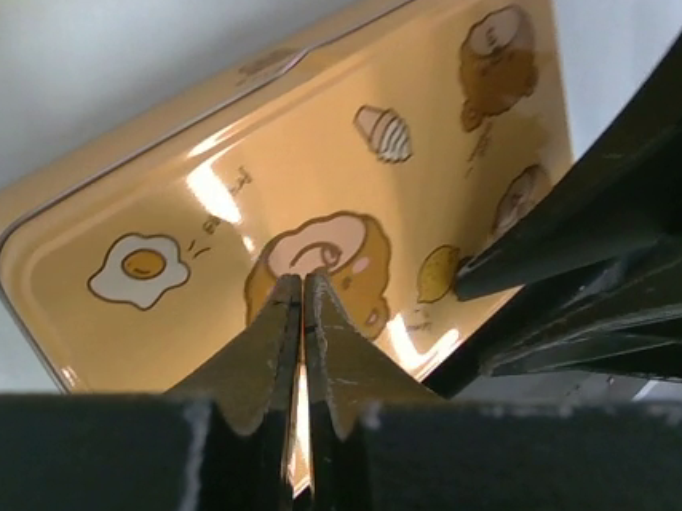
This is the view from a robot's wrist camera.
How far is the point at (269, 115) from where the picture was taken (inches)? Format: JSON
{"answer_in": 6.0}

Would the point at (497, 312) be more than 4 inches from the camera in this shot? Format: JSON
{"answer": true}

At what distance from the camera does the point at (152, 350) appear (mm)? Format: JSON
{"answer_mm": 151}

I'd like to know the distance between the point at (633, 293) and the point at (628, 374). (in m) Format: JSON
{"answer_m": 0.040}

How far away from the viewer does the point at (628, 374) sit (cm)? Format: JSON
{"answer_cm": 19.8}

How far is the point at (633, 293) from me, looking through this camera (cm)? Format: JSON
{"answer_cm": 17.0}

